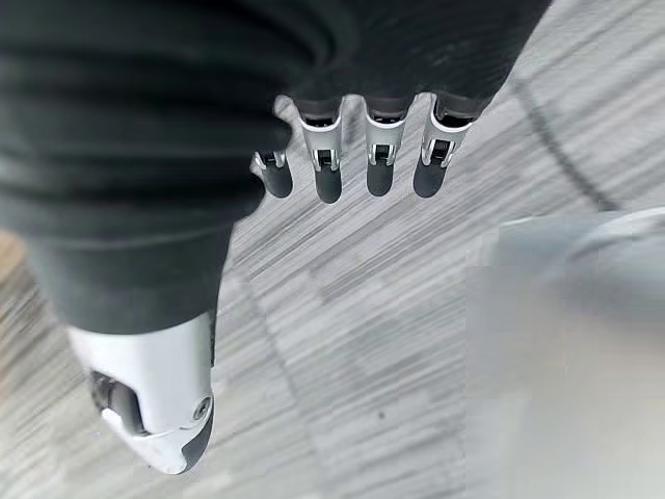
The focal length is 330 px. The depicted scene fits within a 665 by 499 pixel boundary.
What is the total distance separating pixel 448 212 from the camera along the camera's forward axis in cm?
58.4

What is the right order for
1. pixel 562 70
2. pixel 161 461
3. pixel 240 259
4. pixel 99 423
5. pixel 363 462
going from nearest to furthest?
1. pixel 161 461
2. pixel 562 70
3. pixel 363 462
4. pixel 240 259
5. pixel 99 423

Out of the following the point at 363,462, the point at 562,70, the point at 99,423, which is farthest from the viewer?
the point at 99,423

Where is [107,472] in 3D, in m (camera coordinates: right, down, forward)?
(-0.623, 0.623, 0.984)

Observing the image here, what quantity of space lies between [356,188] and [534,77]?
0.333 metres

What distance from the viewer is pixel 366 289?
0.648m

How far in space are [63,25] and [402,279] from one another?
0.618 metres

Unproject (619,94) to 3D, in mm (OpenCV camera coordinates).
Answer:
(455, -255, 479)

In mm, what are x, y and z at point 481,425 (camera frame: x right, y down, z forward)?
(289, 278, 569)

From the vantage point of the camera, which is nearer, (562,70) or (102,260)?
(102,260)

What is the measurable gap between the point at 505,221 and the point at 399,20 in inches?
22.84

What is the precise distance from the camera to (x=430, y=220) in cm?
59.6

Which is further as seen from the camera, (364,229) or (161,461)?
(364,229)

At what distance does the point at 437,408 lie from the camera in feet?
1.958

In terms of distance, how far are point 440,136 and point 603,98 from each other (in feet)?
1.788

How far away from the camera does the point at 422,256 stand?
0.604 meters

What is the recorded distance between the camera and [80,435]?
1.036 metres

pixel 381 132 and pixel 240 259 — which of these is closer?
pixel 381 132

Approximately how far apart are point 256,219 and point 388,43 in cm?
70.8

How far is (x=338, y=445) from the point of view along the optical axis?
2.214 ft

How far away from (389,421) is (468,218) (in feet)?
1.333

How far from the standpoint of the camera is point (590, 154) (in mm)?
497

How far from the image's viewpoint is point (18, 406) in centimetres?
119.1
